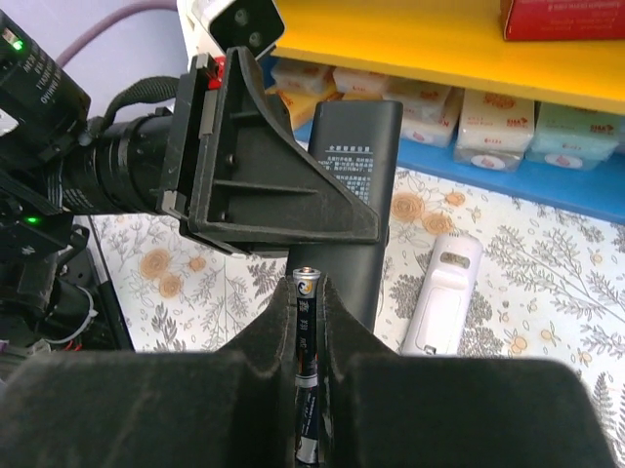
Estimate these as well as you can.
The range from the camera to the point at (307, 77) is 18.6in.
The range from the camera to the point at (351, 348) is 3.2in.
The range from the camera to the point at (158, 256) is 18.3in.
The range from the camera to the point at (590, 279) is 14.1in.
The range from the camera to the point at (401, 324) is 14.6in.
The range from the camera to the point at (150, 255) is 18.4in.
